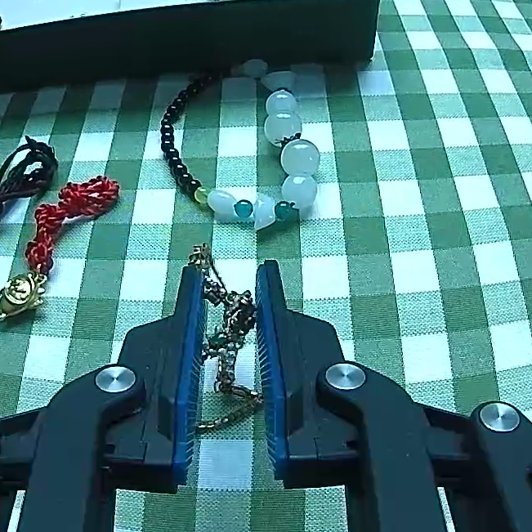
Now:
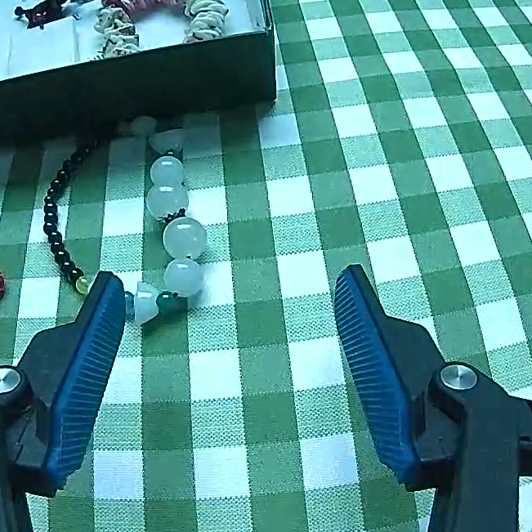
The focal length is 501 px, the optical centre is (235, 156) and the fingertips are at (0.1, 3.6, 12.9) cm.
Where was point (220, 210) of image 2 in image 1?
[327, 141]
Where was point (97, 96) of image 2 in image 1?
[210, 38]
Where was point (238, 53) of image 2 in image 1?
[349, 8]
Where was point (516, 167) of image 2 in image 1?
out of view
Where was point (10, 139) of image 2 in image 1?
[120, 71]
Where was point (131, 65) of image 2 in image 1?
[247, 9]
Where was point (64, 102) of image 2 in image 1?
[178, 40]
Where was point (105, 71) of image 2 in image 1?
[221, 13]
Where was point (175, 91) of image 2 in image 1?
[284, 40]
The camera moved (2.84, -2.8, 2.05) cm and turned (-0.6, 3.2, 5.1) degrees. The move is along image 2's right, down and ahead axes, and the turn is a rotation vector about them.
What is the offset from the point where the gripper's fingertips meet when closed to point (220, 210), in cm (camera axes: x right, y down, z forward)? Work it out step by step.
In image 1: (327, 141)
Lens distortion: small
With the camera's turn undone = (327, 141) rotated by (0.6, -3.2, -5.1) degrees = (297, 129)
Parallax in y = 129 - 210 = -81 px
Pixels from centre = 129 - 156 = -27 px
Depth = (focal length * move down - pixels from centre * move ahead) / parallax = (501 * (-2.8) - (-27) * 2.05) / (-81) = (-1402.8 - (-55.35)) / (-81) = -1347.45 / (-81) = 16.6 cm
Right of the camera = (x - centre x) * depth / focal length = (220 - 235) * 16.6 / 501 = -0.5 cm
Down from the camera = (y - centre y) * depth / focal length = (210 - 156) * 16.6 / 501 = 1.8 cm
Offset = (right, down, depth) - fingertips = (-0.5, 1.8, 16.6) - (0.1, 3.6, 12.9) = (-0.6, -1.8, 3.7) cm
Would closing now pinch that exact spot? no
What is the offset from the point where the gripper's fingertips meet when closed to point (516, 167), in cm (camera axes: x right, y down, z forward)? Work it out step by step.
In image 1: out of view, so can't triangulate
Depth: about 16.3 cm
Right of the camera: about 10.3 cm
Down from the camera: about 0.4 cm
Offset = (right, down, depth) - fingertips = (10.3, 0.4, 16.3) - (0.1, 3.6, 12.9) = (10.2, -3.2, 3.4) cm
Would closing now pinch that exact spot? no
